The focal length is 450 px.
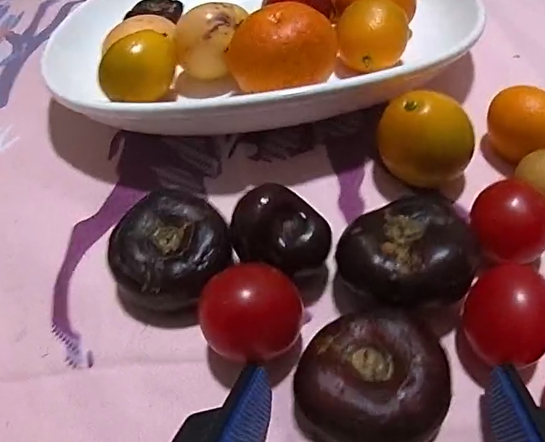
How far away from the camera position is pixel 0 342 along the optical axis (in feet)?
0.472

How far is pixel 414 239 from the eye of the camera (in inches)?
4.79

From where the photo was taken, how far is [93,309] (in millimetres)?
150

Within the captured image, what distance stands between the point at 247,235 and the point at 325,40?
0.096m

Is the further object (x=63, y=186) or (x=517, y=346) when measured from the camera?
(x=63, y=186)

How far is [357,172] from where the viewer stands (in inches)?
7.03

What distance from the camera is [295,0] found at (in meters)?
0.215

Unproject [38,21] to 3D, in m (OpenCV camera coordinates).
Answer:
(-0.241, -0.195, 0.364)

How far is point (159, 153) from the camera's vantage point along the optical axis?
0.201 metres

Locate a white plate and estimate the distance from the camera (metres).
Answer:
(256,122), 0.169 metres

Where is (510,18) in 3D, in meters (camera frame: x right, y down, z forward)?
(0.168, -0.159, 0.276)

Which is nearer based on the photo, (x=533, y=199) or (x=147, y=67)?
(x=533, y=199)

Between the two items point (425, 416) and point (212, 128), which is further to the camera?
point (212, 128)

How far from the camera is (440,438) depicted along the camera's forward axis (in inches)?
4.16

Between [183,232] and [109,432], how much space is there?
0.067m

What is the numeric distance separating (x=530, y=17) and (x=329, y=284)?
0.934 feet

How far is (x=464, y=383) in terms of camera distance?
115mm
